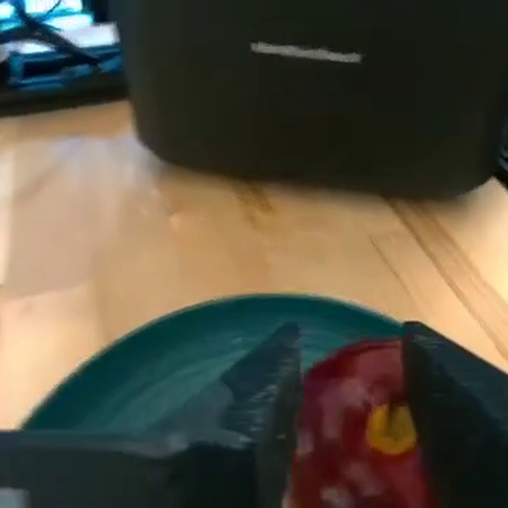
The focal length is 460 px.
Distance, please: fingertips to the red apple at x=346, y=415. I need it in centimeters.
2.2 centimeters.
